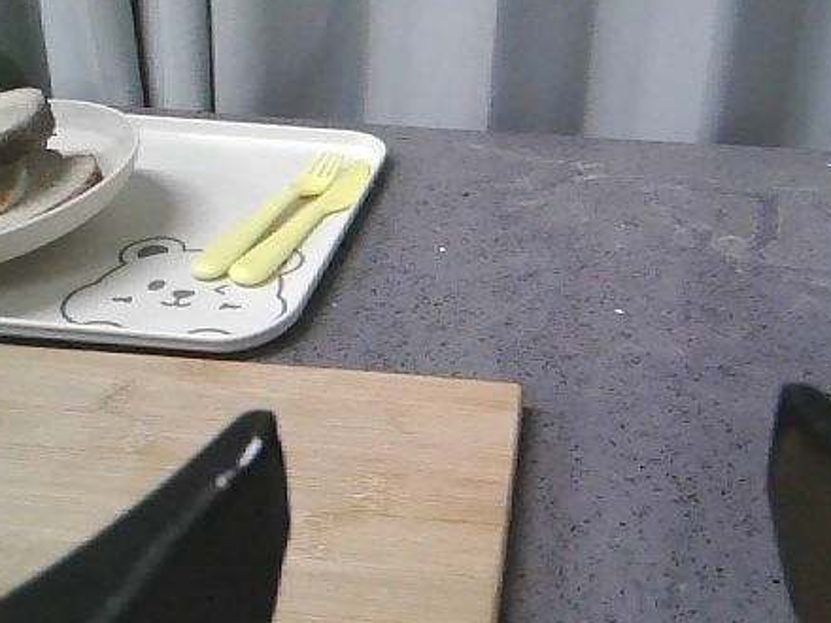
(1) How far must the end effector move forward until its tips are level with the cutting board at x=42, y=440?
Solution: Approx. 221 mm.
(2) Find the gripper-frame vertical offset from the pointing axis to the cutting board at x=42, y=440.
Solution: 147 mm down.
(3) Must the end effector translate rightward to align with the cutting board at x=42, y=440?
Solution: no
